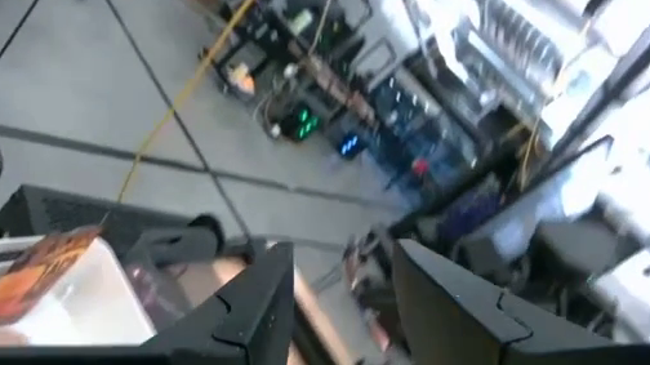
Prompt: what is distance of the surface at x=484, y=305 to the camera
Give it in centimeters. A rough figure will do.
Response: 7 centimeters

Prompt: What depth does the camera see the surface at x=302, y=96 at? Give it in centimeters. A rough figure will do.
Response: 467 centimeters

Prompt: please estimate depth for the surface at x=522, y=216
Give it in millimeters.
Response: 1097 millimeters

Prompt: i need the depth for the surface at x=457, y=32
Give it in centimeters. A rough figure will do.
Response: 444 centimeters

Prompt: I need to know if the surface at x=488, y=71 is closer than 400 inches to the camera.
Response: yes

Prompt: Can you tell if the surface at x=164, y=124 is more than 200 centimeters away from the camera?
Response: yes

